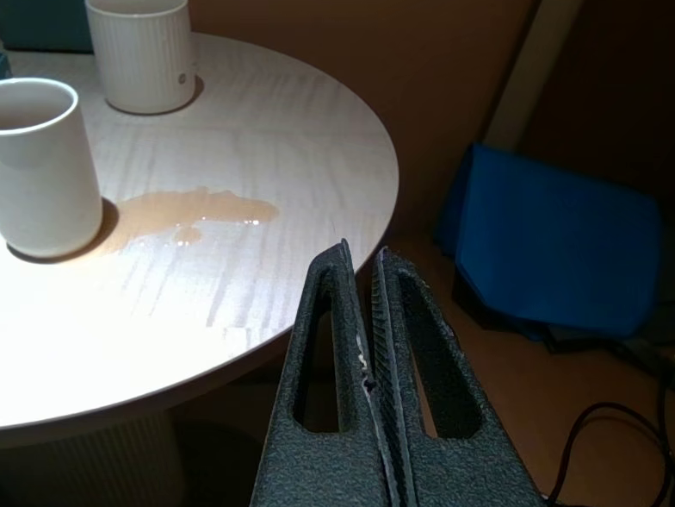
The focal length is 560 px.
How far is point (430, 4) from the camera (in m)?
0.73
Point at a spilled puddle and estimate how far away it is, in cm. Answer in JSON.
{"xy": [193, 210], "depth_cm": 42.8}
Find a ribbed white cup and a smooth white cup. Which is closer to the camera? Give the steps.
Ribbed white cup: pixel (141, 47), depth ~ 49.3 cm
Smooth white cup: pixel (25, 166), depth ~ 32.0 cm
Compare the depths: 32.0 < 49.3
Closer to the camera: smooth white cup
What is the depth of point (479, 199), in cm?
75.7
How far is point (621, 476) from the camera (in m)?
0.62
